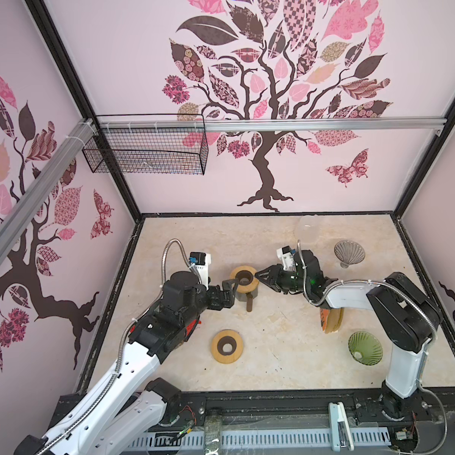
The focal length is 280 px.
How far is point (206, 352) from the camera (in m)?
0.852
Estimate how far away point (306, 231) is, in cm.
116.0
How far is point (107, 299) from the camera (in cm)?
102.1
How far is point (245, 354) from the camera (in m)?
0.852
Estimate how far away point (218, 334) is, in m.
0.865
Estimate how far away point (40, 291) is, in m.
0.721
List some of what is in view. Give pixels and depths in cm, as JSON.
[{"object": "translucent plastic cup", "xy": [308, 228], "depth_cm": 115.3}]
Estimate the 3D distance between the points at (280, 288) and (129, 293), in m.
0.546
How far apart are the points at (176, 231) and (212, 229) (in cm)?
15.4
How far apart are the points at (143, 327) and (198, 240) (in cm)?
63.3
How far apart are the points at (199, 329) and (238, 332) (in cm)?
12.8
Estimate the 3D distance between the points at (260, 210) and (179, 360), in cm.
70.0
